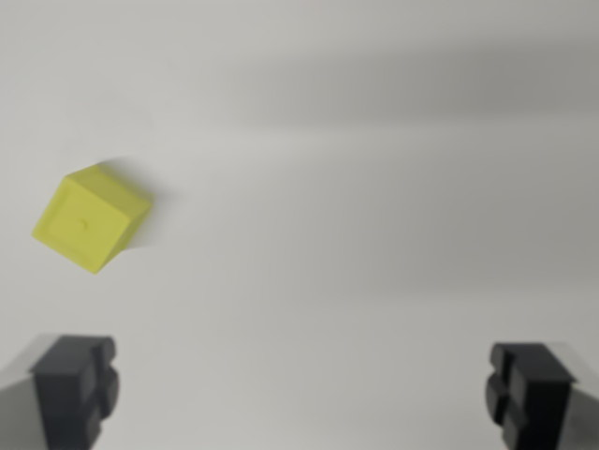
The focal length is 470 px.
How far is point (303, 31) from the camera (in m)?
0.360
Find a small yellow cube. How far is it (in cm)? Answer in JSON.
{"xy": [94, 213], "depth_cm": 34.3}
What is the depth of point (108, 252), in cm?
35.1
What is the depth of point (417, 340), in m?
0.432
